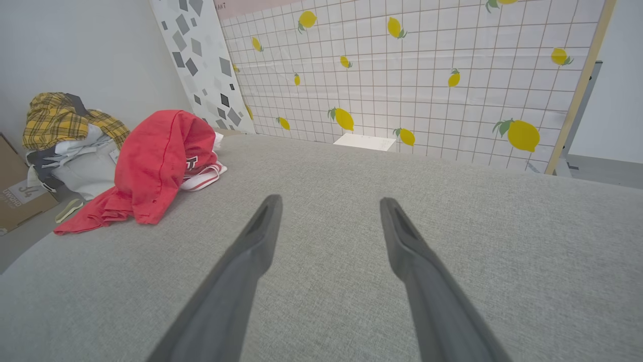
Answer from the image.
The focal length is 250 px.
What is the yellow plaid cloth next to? a red garment
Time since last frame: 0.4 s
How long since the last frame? 0.4 s
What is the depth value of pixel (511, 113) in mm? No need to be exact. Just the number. 679
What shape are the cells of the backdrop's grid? square
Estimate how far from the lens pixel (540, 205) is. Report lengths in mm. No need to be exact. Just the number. 254
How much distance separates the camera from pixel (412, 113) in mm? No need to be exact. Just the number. 830
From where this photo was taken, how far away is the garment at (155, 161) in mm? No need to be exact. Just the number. 336
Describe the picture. A gripper's two fingers reach over a grey surface with a pile of clothes on the left and a lemon-patterned grid backdrop behind.
